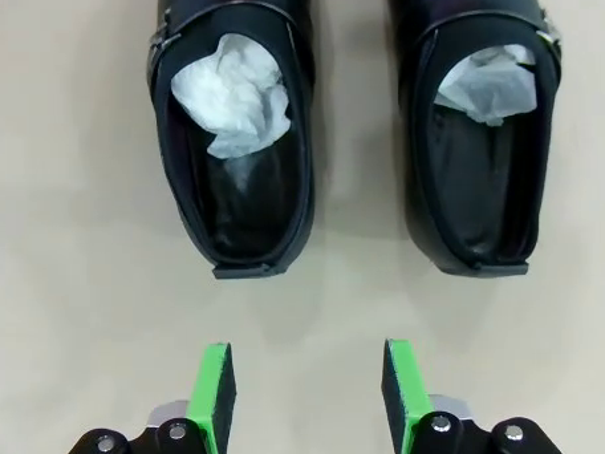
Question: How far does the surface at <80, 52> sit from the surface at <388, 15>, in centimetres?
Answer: roughly 19.6 cm

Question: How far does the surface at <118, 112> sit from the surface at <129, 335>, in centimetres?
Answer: roughly 15.8 cm

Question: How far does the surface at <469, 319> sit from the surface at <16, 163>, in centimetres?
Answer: roughly 33.6 cm

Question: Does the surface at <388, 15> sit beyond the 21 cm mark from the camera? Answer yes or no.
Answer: yes

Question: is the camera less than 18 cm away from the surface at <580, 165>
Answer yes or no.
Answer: no

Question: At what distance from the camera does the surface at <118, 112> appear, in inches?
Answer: 11.3 in, roughly.

